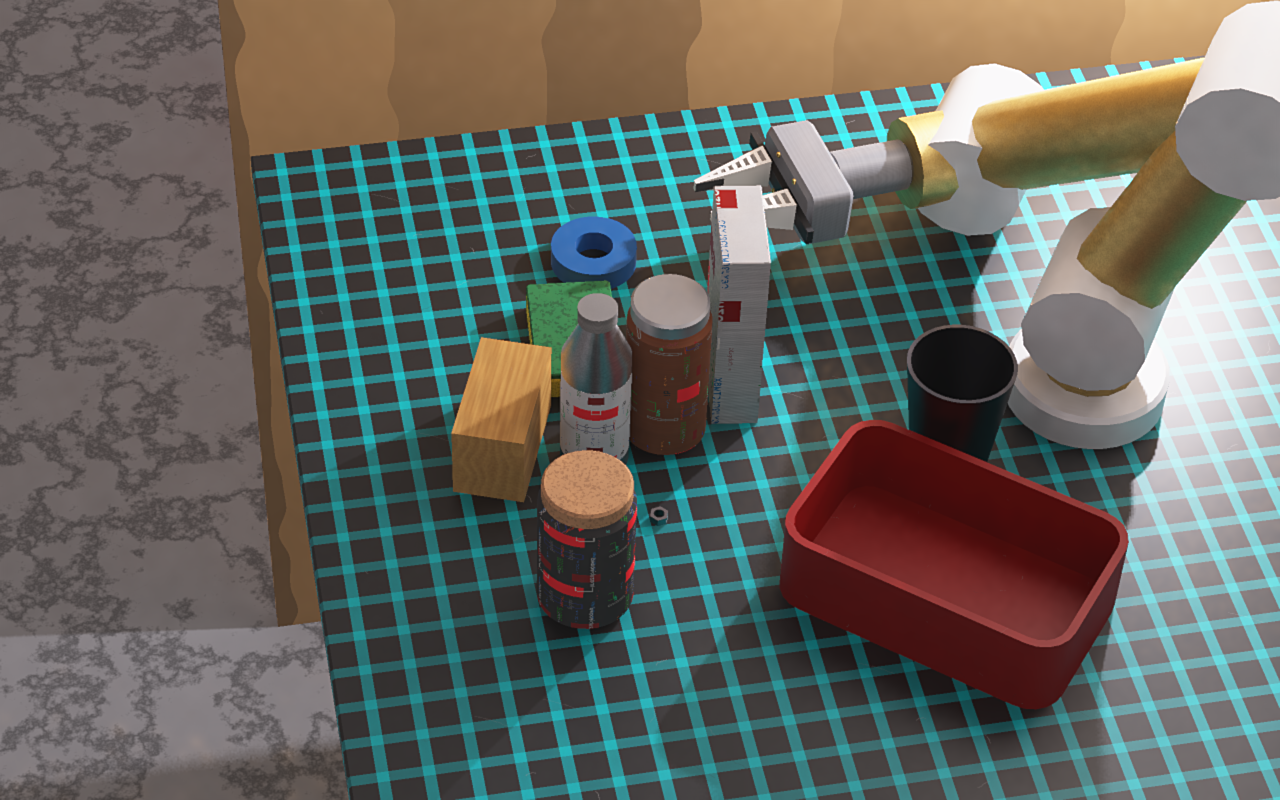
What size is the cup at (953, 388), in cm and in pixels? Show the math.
Real size ≈ 9.5 cm
Edge pixels: (936, 440), (975, 327)
Size in the image = √((975 − 936)² + (440 − 327)²) = 120 px
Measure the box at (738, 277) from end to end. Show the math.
Real size ≈ 19.3 cm
Edge pixels: (729, 422), (744, 186)
Size in the image = √((744 − 729)² + (422 − 186)²) = 236 px
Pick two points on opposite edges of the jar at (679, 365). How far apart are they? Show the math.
Real size ≈ 6.0 cm
Edge pixels: (632, 362), (709, 367)
Size in the image = √((709 − 632)² + (367 − 362)²) = 77 px
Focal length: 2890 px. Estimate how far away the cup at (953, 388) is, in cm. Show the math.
Depth = focal length × real size ÷ size in the image = 2890 × 9.5 ÷ 120 = 228.8 cm
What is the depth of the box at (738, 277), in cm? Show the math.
Depth = focal length × real size ÷ size in the image = 2890 × 19.3 ÷ 236 = 236.3 cm
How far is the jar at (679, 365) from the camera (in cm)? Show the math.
Depth = focal length × real size ÷ size in the image = 2890 × 6.0 ÷ 77 = 225.2 cm
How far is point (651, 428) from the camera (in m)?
2.236
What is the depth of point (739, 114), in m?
2.553
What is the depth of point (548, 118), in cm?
270.7
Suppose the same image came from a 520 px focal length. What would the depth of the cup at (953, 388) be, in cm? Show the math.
Depth = focal length × real size ÷ size in the image = 520 × 9.5 ÷ 120 = 41.2 cm
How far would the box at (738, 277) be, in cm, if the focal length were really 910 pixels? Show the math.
Depth = focal length × real size ÷ size in the image = 910 × 19.3 ÷ 236 = 74.4 cm
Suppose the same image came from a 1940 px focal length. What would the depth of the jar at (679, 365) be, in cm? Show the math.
Depth = focal length × real size ÷ size in the image = 1940 × 6.0 ÷ 77 = 151.2 cm
